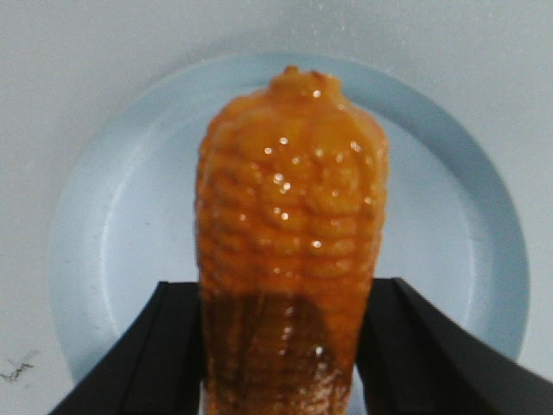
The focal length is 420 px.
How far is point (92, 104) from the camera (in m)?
0.177
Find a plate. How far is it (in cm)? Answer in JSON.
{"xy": [123, 228], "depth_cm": 18.0}
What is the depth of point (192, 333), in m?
0.084
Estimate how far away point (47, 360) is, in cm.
19.4
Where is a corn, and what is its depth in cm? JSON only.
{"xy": [292, 166], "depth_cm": 7.5}
